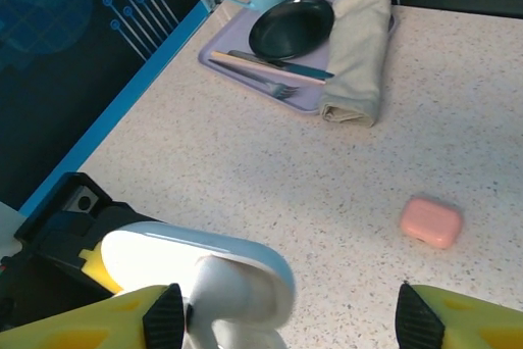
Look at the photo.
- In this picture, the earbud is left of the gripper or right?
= left
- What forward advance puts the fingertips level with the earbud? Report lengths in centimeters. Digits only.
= 0.6
